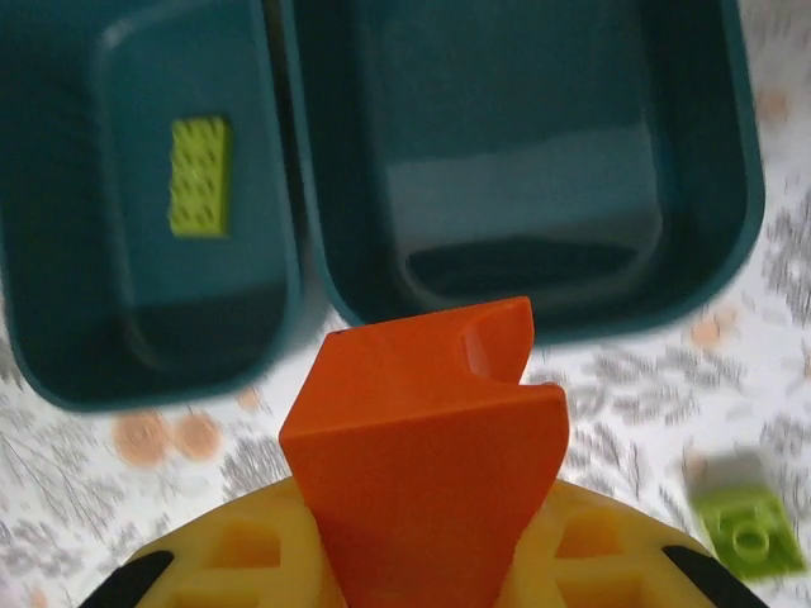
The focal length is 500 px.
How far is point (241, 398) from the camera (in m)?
0.286
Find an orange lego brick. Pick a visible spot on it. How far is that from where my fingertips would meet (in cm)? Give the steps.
Where the fingertips would meet: pixel (415, 492), depth ≈ 9.3 cm
Orange lego brick: pixel (426, 459), depth ≈ 6.6 cm
Ahead = object depth - fingertip depth = 6.6 - 9.3 = -2.7 cm
Right of the fingertips ≈ 0.1 cm
Down from the fingertips ≈ -1.5 cm
Straight-line distance = √(ahead² + right² + down²) = √((-2.7)² + 0.1² + (-1.5)²) = 3.1 cm
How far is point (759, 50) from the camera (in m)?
0.221
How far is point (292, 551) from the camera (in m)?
0.061
